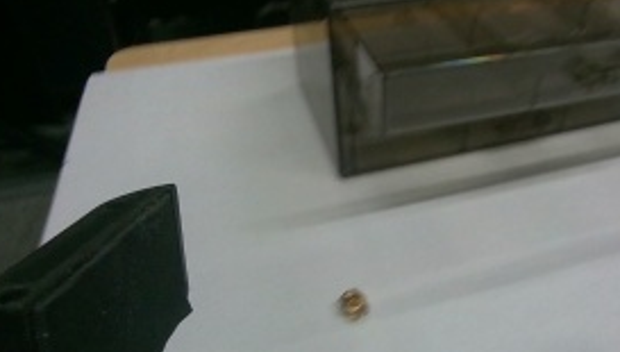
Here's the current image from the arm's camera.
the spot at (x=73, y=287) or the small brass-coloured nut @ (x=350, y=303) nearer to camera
the spot at (x=73, y=287)
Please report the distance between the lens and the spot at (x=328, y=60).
26.4 cm
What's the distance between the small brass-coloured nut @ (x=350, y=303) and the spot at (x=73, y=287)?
17.3 cm
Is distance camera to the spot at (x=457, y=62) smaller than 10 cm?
nope
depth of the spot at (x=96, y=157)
34.7 cm
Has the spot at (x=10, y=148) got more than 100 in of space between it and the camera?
nope
